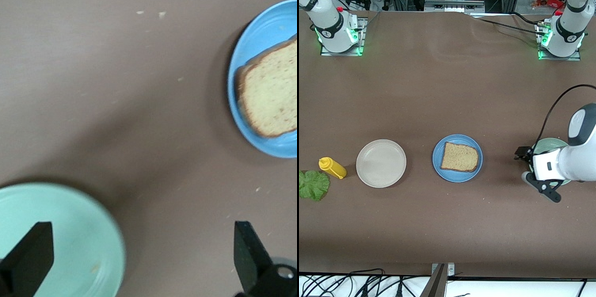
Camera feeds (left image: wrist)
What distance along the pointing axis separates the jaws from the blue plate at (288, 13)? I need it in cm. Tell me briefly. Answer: Something like 24 centimetres.
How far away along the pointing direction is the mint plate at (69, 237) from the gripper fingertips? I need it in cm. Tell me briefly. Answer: About 17 centimetres.
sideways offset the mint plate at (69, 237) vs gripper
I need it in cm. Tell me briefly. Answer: From here, 10 centimetres left.
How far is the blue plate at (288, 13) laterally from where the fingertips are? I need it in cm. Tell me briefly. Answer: From here, 17 centimetres right.
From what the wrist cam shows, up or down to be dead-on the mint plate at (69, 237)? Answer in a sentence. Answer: It's down.
